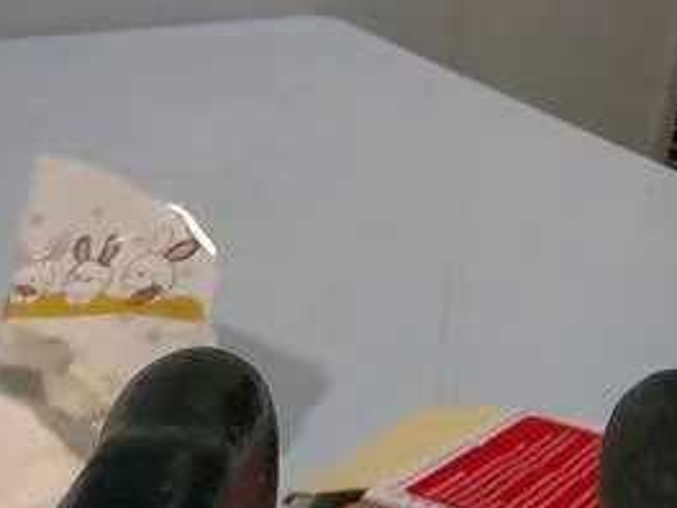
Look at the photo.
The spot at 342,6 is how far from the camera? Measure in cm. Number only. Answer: 86.0
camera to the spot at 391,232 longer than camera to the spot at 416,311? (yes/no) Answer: yes
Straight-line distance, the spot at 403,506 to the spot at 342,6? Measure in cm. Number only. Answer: 67.8
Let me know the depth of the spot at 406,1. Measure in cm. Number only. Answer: 88.2
